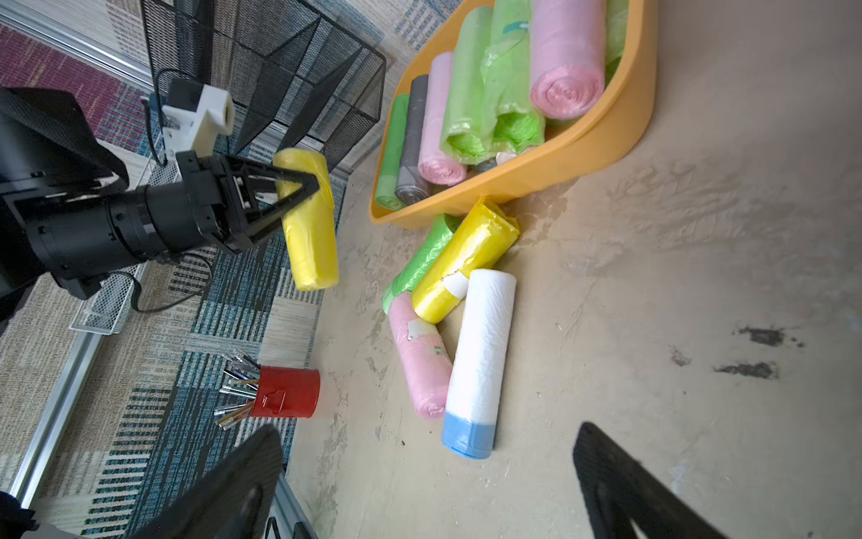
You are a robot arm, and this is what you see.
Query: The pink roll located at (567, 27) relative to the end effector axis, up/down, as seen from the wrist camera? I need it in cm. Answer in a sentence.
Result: The TCP, moving up or down in the tool frame to center on the pink roll located at (567, 27), needs to go 13.0 cm up.
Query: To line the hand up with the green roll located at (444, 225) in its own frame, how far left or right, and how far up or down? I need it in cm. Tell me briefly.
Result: You'd move 1.9 cm to the right and 2.6 cm down.
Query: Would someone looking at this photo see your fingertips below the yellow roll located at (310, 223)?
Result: Yes.
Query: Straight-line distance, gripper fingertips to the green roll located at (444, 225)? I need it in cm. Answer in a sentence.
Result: The distance separating the green roll located at (444, 225) from the fingertips is 26.8 cm.
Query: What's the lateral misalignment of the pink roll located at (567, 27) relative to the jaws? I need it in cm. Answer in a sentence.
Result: In the left-right direction, the pink roll located at (567, 27) is displaced from the claw by 9.0 cm to the right.
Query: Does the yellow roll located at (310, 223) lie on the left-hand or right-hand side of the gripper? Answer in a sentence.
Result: From the hand's current position, the yellow roll located at (310, 223) is to the left.
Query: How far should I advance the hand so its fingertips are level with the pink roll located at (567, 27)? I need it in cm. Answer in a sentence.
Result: The forward distance from the fingertips along the tool axis to the pink roll located at (567, 27) is 17.8 cm.
